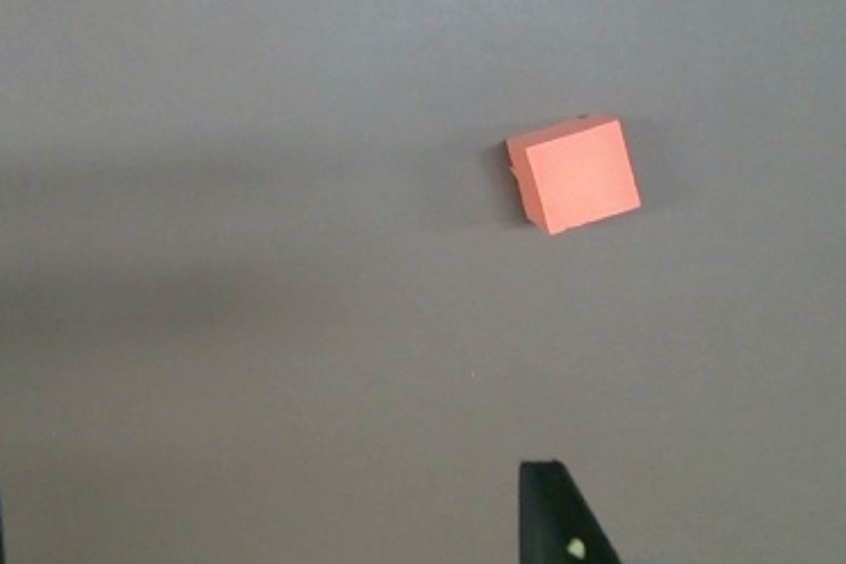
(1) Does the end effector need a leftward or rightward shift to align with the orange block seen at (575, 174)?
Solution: right
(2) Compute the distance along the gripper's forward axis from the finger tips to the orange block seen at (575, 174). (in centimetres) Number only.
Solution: 39.8
